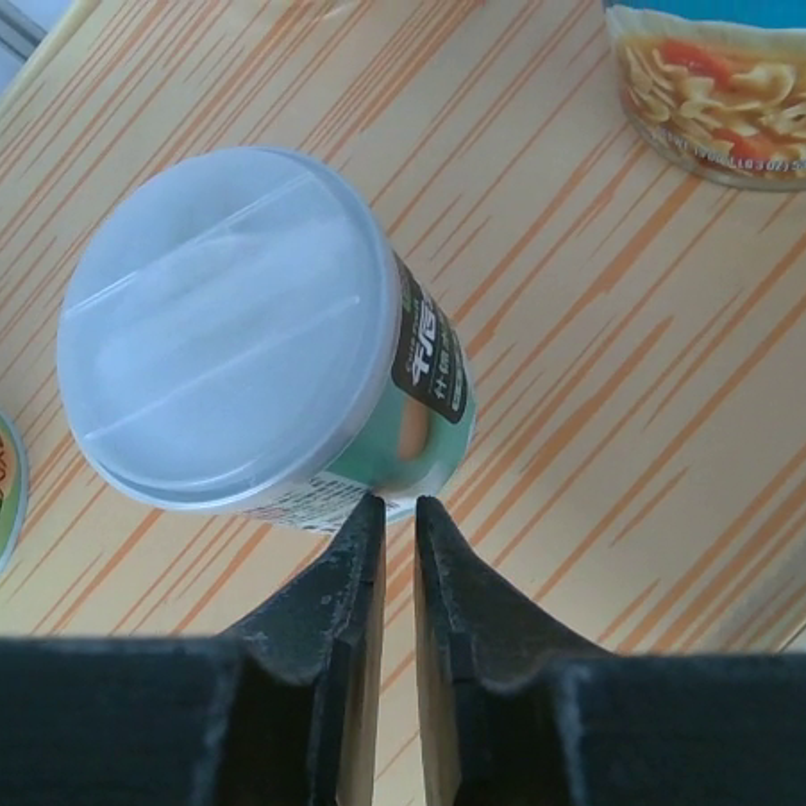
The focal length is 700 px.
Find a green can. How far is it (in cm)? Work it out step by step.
Position in the image: (222, 331)
Endpoints: (102, 475), (399, 260)
Apparent span = sqrt((399 - 102)^2 + (475 - 260)^2) = 367 px
Actual span ≈ 5.8 cm
Distance from the camera = focal length * actual span / apparent span = 700 * 5.8 / 367 = 11.1 cm
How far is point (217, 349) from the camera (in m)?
0.111
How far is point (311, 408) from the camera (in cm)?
10.7
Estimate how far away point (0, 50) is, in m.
0.683
